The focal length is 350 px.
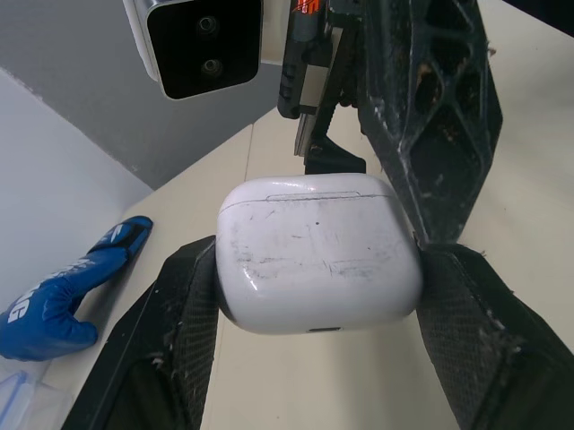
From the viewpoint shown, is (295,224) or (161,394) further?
(295,224)

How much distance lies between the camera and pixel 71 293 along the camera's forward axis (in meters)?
0.51

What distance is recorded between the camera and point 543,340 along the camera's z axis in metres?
0.06

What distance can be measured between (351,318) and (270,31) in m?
0.10

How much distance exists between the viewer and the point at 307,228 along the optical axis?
85mm

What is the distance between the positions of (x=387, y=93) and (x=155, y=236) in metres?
0.52

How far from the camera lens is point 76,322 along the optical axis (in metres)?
0.46

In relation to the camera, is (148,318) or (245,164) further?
(245,164)

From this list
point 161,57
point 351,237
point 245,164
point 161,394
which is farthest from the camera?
point 245,164

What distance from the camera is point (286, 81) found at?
0.12 meters

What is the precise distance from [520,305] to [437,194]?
25 mm

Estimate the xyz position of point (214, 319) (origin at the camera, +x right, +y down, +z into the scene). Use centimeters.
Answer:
(-1.7, 2.5, 8.5)

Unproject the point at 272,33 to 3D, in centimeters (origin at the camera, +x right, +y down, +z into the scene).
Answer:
(-0.5, -6.5, 12.6)

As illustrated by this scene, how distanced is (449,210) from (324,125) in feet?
0.25

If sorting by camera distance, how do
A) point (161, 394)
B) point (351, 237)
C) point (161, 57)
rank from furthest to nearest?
point (161, 57) > point (351, 237) > point (161, 394)

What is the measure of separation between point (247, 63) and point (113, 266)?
1.616 ft

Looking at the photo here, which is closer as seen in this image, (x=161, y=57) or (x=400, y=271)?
(x=400, y=271)

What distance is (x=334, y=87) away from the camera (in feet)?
0.37

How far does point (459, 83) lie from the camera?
62 mm

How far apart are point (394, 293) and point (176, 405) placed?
0.158 ft

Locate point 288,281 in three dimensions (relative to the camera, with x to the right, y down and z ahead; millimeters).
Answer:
(0, 14, 77)

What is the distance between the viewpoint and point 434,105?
2.47 inches

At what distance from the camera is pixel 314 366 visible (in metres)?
0.21
